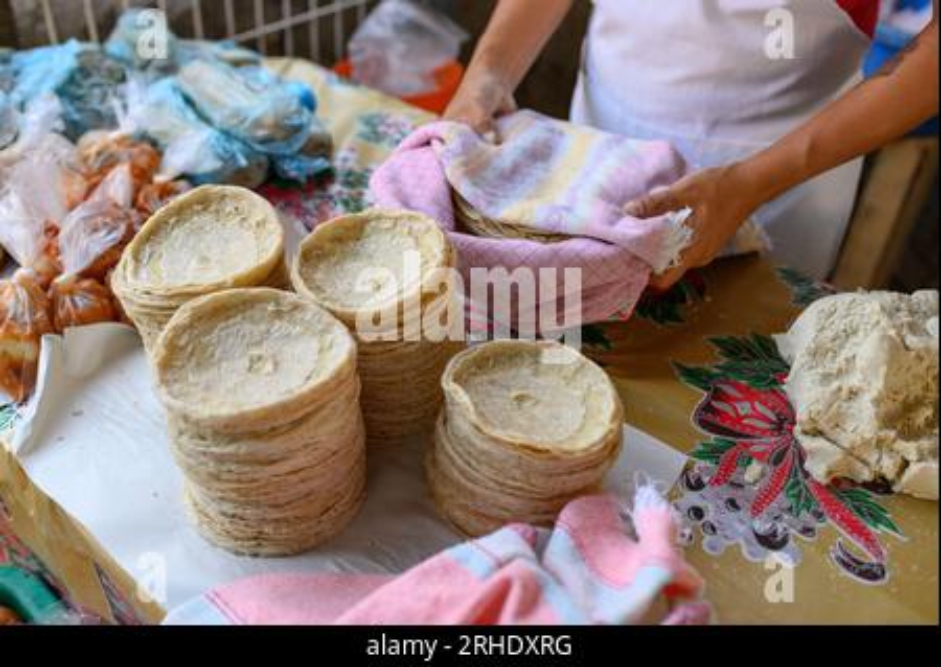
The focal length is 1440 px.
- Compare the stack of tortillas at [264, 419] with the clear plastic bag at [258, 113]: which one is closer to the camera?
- The stack of tortillas
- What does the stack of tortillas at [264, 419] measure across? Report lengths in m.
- Around 0.123 m
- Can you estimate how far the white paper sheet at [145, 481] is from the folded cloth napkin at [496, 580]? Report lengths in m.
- Around 0.286 m
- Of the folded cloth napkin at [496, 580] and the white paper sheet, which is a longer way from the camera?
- The white paper sheet
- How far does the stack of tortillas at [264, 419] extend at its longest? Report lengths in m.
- Around 0.174 m
